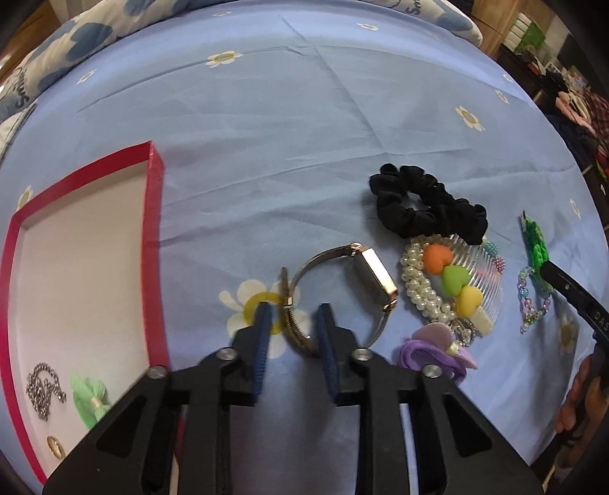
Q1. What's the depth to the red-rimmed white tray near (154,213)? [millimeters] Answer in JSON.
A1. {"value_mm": 129}

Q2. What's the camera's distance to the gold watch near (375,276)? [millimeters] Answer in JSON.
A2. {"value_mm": 115}

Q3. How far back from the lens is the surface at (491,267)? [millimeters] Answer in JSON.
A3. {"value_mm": 132}

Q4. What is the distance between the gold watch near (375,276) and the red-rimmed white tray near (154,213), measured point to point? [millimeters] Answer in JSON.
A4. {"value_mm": 136}

